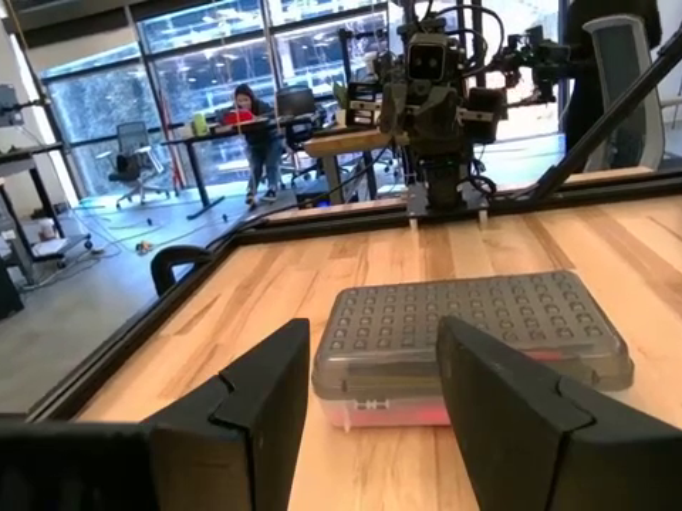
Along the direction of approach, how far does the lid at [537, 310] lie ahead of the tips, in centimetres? 20.6 cm
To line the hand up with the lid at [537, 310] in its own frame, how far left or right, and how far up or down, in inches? Right by 5.4 in, down by 3.6 in
